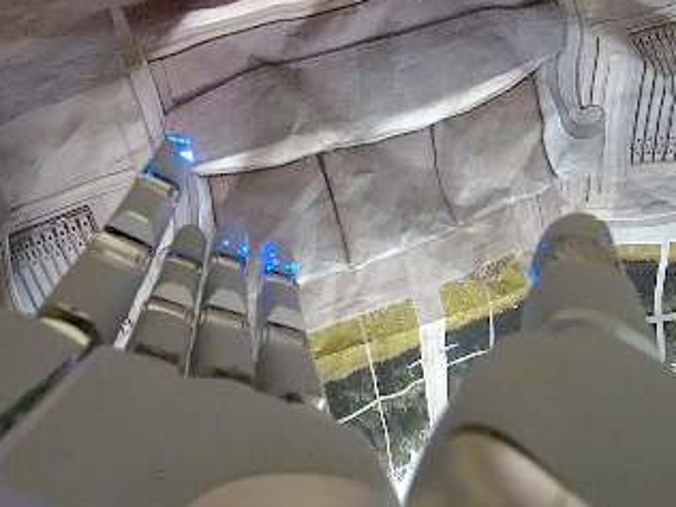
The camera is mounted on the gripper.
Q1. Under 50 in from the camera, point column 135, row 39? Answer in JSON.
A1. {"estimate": true}

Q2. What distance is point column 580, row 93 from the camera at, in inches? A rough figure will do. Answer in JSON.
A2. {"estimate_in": 30}

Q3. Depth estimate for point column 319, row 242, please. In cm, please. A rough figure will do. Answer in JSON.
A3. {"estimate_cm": 65}

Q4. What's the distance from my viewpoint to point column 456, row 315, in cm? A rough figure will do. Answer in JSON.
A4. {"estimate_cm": 71}

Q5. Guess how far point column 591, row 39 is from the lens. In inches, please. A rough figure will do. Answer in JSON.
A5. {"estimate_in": 28}

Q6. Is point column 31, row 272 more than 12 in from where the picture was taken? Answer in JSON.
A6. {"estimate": true}

